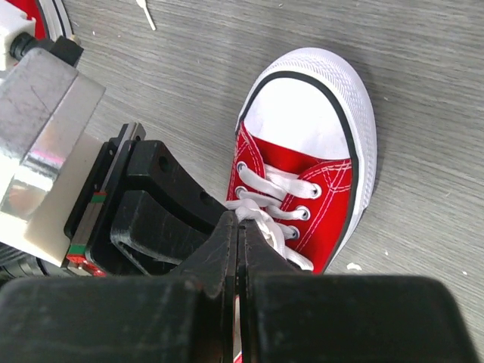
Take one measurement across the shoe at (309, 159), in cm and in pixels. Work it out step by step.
Real size ≈ 8.2 cm
Edges: (236, 149), (375, 169)
Size in pixels = √((375 - 236)² + (169 - 149)²) = 140 px
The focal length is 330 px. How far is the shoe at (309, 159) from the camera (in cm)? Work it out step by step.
Depth = focal length · real size / size in pixels = 330 · 8.2 / 140 = 19.3 cm
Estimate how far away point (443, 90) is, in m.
0.173
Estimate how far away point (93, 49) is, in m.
0.313
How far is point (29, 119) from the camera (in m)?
0.089
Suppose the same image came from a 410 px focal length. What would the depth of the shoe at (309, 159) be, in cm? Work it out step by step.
Depth = focal length · real size / size in pixels = 410 · 8.2 / 140 = 24.0 cm
